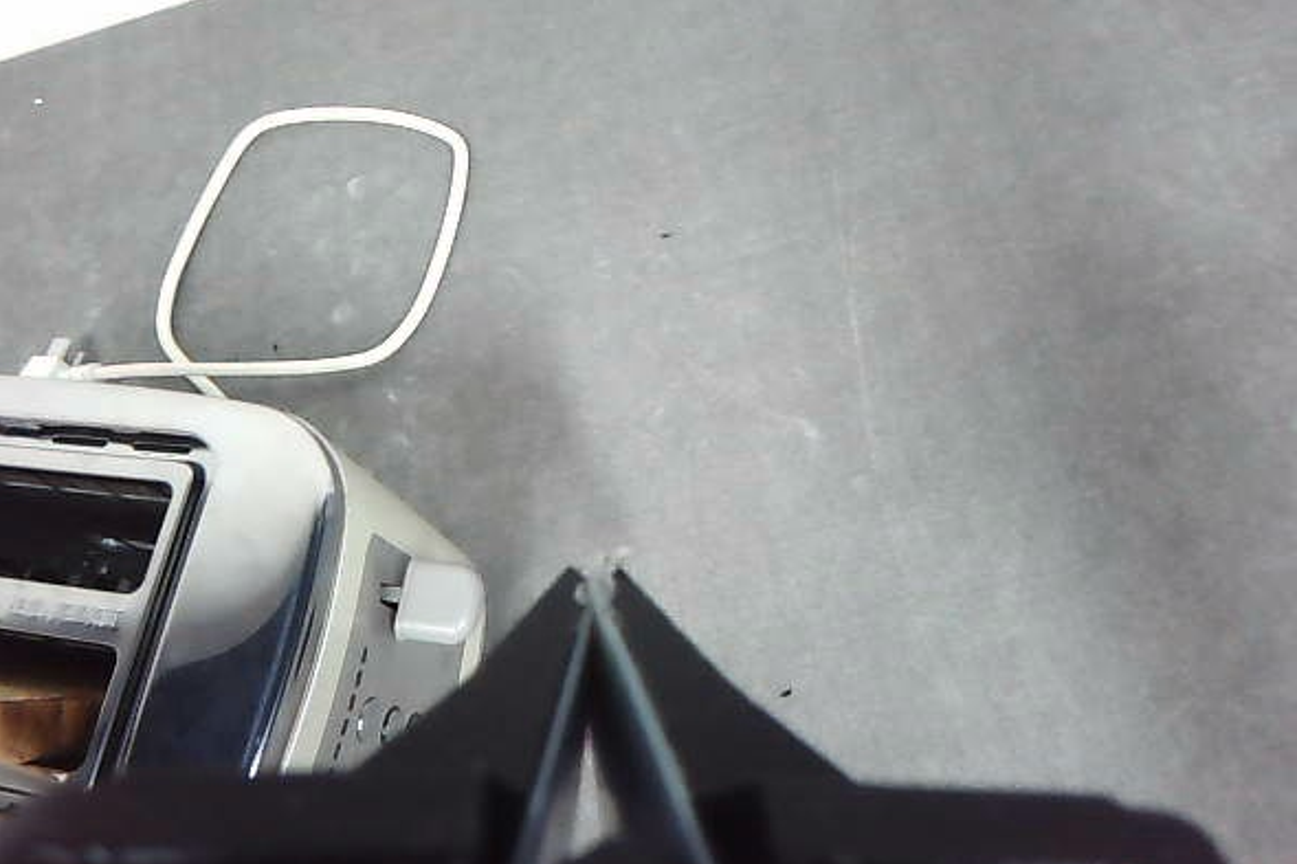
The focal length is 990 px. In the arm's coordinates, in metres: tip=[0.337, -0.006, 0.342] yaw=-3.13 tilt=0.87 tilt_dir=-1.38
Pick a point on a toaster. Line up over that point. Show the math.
Toaster: at (181, 550)
Where the gripper would land: (759, 811)
Offset right in the picture ≈ -0.165 m
Offset up in the picture ≈ 0.061 m
Picture right, in the arm's axes = (cos(yaw), sin(yaw)) = (cos(-3.13), sin(-3.13)) = (-1.000, -0.012)
Picture up, in the arm's axes = (-sin(yaw), cos(yaw)) = (0.012, -1.000)
Move = offset right * picture right + offset up * picture up = -0.165 * (-1.000, -0.012) + 0.061 * (0.012, -1.000) = (0.166, -0.059) m
New position = tip + move = (0.337, -0.006) + (0.166, -0.059) = (0.503, -0.065) m
Length of the move = sqrt(0.166^2 + (-0.059)^2) = 0.176 m
Already lined up (within 0.02 m)? 0.176 >= 0.02, so no
